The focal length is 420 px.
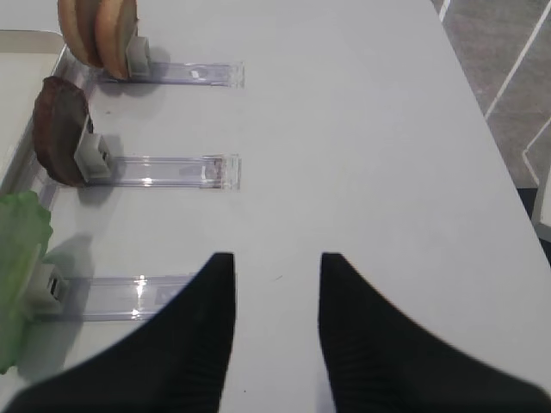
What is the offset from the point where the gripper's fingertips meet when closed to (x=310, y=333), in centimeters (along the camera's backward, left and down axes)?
(-19.8, -2.5, 8.2)

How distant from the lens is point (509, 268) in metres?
0.362

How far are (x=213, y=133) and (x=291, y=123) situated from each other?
0.085 metres

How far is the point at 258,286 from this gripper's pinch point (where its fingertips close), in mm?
225

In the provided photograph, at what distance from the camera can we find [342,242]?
1.214ft

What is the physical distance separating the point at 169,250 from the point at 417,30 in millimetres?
449

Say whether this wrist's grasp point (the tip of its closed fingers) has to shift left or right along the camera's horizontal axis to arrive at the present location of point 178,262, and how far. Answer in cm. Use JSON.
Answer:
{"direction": "left", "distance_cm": 8.2}

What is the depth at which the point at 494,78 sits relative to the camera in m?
1.754

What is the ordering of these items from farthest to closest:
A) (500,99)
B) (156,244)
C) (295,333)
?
(500,99), (156,244), (295,333)

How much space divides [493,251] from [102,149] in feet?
1.170

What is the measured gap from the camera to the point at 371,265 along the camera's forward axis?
0.357 meters

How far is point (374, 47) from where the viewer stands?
548mm

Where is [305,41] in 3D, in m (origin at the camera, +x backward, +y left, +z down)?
(-0.548, -0.035, -0.197)

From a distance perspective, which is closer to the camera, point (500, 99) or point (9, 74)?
point (9, 74)

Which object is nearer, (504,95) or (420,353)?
(420,353)

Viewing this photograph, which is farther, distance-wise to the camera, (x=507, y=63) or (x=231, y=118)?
(x=507, y=63)

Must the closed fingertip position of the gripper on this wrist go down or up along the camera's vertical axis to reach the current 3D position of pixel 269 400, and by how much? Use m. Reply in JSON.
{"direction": "down", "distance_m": 0.118}

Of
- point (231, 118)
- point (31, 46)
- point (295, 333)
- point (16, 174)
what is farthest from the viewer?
point (31, 46)

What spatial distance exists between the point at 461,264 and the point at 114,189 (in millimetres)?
315

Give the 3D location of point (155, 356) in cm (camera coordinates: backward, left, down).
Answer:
(-6.8, 2.0, 2.6)

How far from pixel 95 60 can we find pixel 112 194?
0.491 ft

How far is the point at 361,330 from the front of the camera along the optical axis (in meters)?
0.078

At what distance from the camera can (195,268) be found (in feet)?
1.138

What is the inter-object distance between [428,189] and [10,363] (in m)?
0.365

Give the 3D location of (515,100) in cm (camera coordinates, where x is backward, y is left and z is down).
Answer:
(-168.0, -94.0, -36.9)

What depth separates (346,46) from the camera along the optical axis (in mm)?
546

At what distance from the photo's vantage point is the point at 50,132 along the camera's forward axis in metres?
0.319
